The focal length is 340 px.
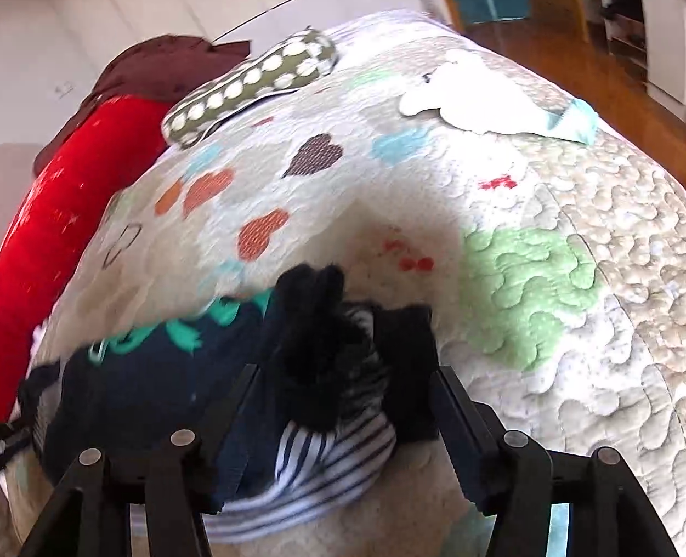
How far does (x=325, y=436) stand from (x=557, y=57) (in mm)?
2253

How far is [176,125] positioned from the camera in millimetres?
620

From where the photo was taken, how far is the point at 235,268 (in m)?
0.273

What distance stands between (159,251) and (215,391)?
0.266 meters

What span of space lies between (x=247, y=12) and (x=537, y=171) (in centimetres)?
211.0

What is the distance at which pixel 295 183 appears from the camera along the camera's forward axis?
0.320 metres

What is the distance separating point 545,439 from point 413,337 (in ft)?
0.249

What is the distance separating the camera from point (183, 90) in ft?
2.506

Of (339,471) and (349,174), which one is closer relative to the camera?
(339,471)

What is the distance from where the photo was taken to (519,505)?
0.049 m

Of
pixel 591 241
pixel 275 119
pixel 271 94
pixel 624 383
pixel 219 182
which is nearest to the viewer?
pixel 624 383

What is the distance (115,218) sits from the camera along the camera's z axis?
0.595 meters

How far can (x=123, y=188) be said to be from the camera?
703 mm

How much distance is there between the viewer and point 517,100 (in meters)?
0.208

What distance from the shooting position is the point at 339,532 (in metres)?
0.119

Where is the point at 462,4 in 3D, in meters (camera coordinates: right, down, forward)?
(0.989, -2.307, 1.990)

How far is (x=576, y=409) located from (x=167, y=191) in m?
0.608

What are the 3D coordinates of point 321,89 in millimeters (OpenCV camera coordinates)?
(-37, -316, 500)

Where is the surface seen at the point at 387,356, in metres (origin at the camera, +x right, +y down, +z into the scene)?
(0.019, 0.034, 0.143)

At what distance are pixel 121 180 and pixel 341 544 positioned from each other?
34.46 inches

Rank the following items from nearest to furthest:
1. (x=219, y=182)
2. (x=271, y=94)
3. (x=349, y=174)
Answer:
(x=349, y=174) < (x=219, y=182) < (x=271, y=94)

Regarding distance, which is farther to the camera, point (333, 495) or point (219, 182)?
point (219, 182)

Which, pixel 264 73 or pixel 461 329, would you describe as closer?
pixel 461 329
